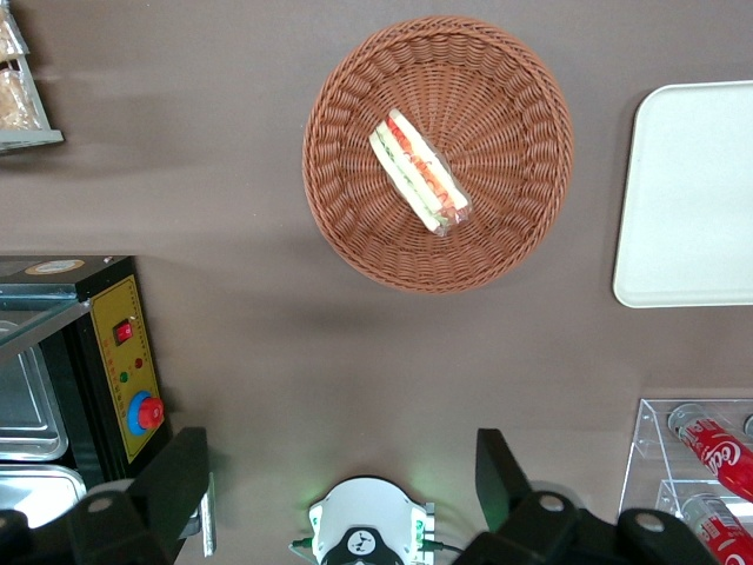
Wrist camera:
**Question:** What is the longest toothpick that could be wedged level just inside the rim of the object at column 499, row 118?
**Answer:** 28cm

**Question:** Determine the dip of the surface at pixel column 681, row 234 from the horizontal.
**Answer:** 0 deg

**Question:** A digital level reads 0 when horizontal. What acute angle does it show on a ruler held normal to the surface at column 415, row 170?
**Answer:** 47 deg

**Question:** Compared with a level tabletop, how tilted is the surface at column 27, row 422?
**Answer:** 3 deg

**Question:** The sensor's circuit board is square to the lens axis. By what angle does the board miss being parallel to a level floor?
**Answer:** 20 deg

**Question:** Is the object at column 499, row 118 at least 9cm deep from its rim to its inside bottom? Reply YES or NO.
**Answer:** NO

